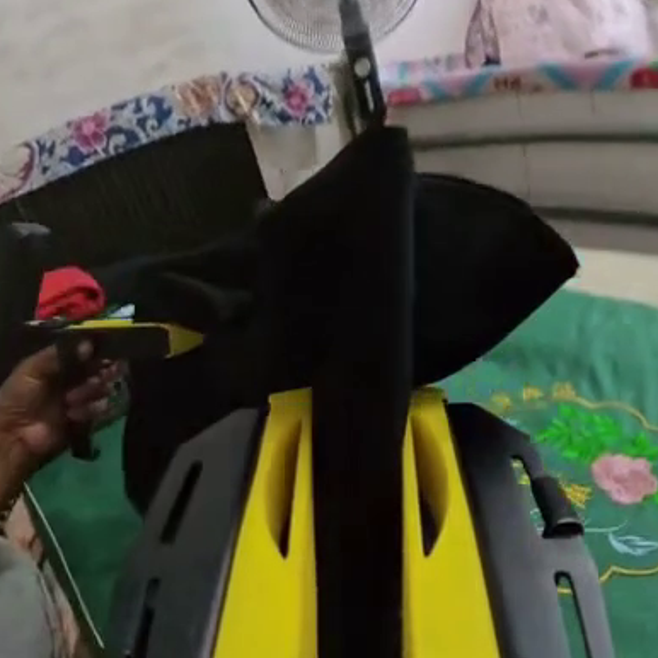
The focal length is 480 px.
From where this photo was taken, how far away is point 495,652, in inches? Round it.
2 in
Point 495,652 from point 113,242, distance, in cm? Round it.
136 cm
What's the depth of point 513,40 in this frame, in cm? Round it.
197 cm
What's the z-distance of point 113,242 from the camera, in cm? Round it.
123 cm
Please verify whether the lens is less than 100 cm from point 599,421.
yep
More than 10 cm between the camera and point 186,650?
nope
